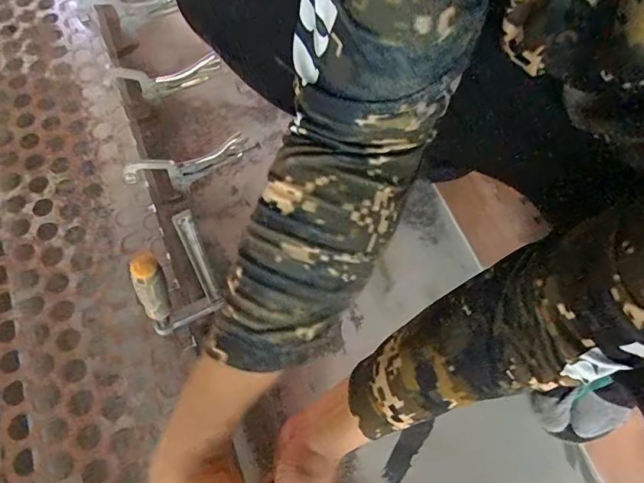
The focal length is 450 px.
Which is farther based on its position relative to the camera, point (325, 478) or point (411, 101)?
point (325, 478)

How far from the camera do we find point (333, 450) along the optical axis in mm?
413

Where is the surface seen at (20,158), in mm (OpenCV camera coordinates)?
(-376, -103, 558)

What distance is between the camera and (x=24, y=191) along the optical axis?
540 mm

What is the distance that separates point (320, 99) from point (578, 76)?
157 mm

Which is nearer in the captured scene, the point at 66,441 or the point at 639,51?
the point at 639,51

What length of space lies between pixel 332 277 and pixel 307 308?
27 mm

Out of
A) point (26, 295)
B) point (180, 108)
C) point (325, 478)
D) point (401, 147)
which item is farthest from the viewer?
point (180, 108)

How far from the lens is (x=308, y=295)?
307 millimetres

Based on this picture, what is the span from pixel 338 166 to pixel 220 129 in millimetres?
446

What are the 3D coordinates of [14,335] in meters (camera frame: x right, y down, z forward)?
(-0.324, 0.100, 0.473)

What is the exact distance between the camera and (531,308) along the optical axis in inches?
12.60

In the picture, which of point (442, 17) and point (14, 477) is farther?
point (14, 477)

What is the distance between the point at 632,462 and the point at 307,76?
0.560 metres

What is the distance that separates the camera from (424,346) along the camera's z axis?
368 millimetres

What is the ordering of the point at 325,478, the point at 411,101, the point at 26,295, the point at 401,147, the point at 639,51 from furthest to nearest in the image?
the point at 26,295 > the point at 325,478 > the point at 401,147 > the point at 411,101 > the point at 639,51

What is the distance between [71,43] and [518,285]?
0.651 metres

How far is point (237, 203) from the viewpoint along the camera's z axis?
2.139 feet

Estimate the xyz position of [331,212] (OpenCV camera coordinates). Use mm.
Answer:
(6, -20, 304)

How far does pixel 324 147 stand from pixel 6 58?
564mm

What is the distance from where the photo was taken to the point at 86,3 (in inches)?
25.66

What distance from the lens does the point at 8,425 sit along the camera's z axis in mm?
440

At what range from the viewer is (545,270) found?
31.2 centimetres
